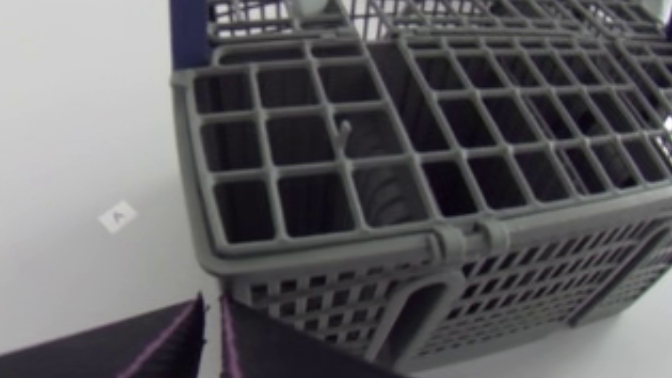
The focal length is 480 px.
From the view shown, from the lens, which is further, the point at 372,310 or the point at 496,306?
the point at 496,306

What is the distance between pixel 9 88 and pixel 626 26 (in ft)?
1.300

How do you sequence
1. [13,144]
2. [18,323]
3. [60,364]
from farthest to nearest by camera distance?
[13,144]
[18,323]
[60,364]

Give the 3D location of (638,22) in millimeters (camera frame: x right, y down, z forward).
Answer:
(149, -76, 189)

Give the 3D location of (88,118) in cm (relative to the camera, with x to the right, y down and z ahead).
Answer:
(-15.9, -4.6, 28.3)

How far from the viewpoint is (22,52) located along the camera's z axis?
12.93 inches

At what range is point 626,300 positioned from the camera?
217 mm

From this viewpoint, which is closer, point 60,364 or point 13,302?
point 60,364

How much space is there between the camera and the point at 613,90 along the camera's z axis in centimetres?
15.5

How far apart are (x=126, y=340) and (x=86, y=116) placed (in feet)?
0.859

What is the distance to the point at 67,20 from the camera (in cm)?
36.0

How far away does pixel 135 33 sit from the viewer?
34.8 centimetres

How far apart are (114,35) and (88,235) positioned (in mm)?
197

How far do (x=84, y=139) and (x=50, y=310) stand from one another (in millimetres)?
118

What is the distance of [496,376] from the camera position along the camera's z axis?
0.668 feet

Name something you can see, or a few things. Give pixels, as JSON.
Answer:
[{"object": "basket", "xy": [472, 154]}]

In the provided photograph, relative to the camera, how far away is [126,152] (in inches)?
10.53

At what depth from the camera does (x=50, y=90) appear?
0.982 feet
